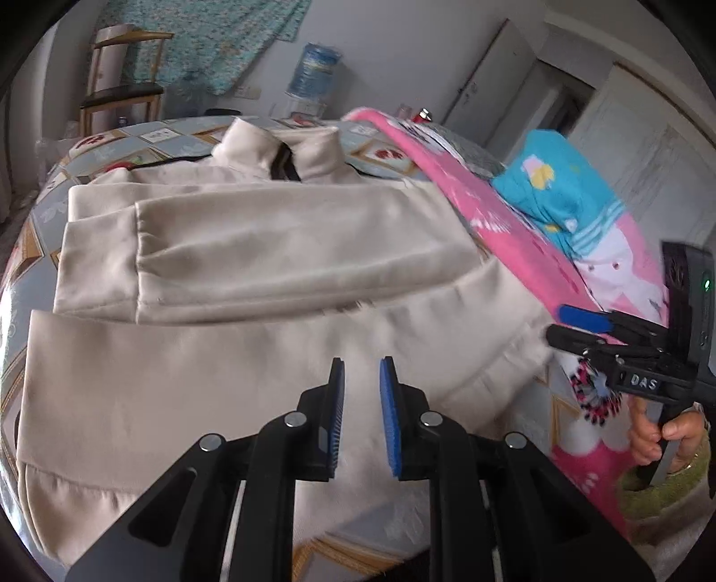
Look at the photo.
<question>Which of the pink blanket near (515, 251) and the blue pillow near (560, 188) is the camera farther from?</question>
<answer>Seen from the camera, of the pink blanket near (515, 251) and the blue pillow near (560, 188) the further one is the blue pillow.</answer>
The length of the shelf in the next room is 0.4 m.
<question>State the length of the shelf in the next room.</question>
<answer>0.4 m</answer>
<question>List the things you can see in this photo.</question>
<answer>A beige garment, a patterned tablecloth, pink and blue bedding, a chair, a water bottle, a patterned curtain, and two black grippers, one of them held by a hand.</answer>
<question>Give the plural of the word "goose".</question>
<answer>The plural of "goose" is "geese".</answer>
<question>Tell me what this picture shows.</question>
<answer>A beige garment lies spread out on a covered table in a room, with black gripper jaws in front and a hand holding another gripper on the right.</answer>
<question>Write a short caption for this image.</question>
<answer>Two black grippers beside a beige garment laid out on a table.</answer>
